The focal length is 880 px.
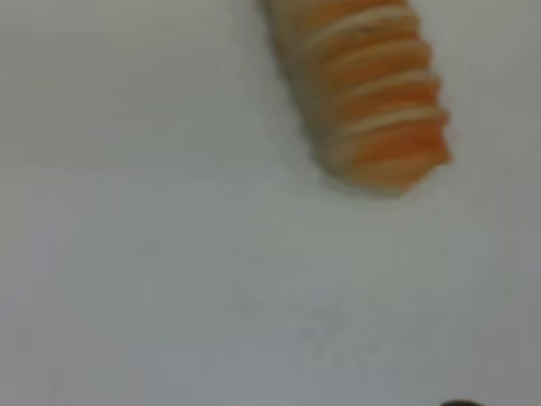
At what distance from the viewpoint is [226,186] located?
394 mm

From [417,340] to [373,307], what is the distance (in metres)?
0.025

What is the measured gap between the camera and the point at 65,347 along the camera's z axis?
363mm

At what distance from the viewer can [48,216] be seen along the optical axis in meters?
0.378

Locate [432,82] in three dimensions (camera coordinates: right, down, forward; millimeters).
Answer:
(70, -52, 384)

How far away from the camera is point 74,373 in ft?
1.181

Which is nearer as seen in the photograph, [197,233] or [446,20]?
[197,233]

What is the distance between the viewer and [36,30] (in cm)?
40.2

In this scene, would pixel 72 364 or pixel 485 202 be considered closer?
pixel 72 364

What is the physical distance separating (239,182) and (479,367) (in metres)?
0.136

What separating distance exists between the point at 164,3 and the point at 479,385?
8.84 inches

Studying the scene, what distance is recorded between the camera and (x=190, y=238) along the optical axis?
15.12 inches

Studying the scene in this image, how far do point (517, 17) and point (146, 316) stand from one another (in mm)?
235

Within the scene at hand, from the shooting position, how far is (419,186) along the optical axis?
408 mm

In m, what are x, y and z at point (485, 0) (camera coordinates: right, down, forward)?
(0.107, -0.100, 0.442)

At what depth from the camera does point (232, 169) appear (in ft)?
1.301

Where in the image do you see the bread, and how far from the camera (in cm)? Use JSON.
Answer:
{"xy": [351, 42], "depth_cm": 37.9}
